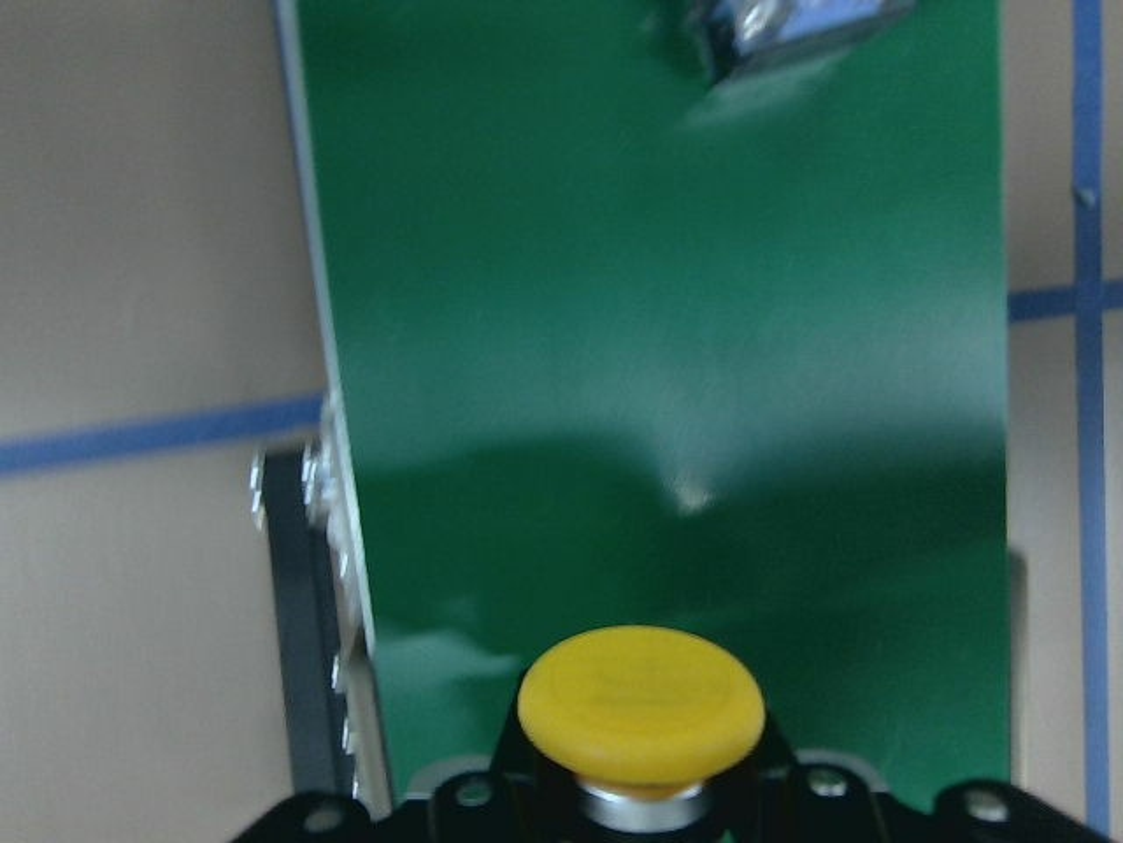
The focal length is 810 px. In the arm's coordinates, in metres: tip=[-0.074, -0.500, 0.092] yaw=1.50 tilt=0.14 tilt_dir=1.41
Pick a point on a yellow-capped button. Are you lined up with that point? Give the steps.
Yellow-capped button: at (641, 705)
Spot straight below the gripper: (629, 716)
Gap right in the image ≈ -0.003 m
Gap up in the image ≈ 0.013 m
Image right, in the arm's axes = (cos(yaw), sin(yaw)) = (cos(1.50), sin(1.50)) = (0.071, 0.997)
Image up, in the arm's axes = (-sin(yaw), cos(yaw)) = (-0.997, 0.071)
Move = gap right × image right + gap up × image up = -0.003 × (0.071, 0.997) + 0.013 × (-0.997, 0.071) = (-0.013, -0.002) m
New position = tip + move = (-0.074, -0.500) + (-0.013, -0.002) = (-0.087, -0.502) m
Length of the move = √((-0.013)² + (-0.002)²) = 0.013 m
Lined up (within 0.02 m)? 0.013 < 0.02, so yes
